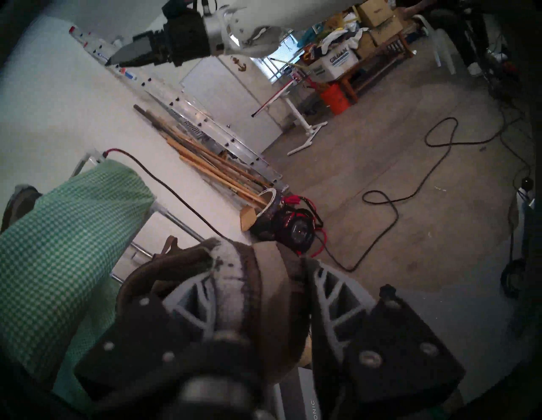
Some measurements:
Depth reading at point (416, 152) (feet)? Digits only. 4.0
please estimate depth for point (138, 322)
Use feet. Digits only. 0.2
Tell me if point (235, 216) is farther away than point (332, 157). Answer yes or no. no
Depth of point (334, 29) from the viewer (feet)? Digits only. 6.9
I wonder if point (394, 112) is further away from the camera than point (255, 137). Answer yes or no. no
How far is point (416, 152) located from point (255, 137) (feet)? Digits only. 10.5
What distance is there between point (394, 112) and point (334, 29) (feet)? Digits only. 4.5
